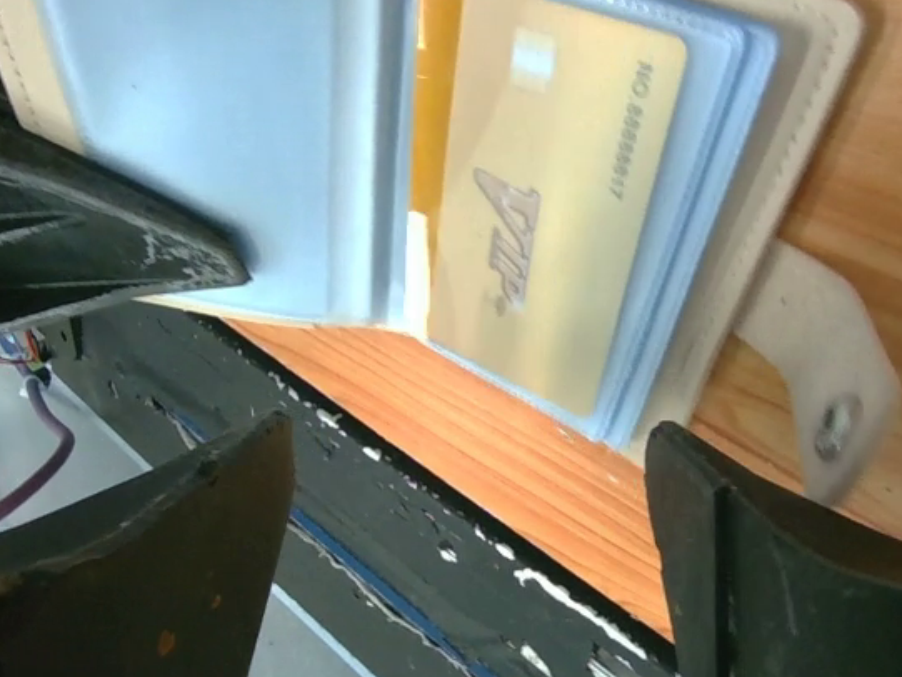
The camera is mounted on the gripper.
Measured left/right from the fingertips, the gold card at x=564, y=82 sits 0.7 in right.
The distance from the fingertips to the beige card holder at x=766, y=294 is 2.5 in.
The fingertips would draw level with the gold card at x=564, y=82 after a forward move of 1.4 in.
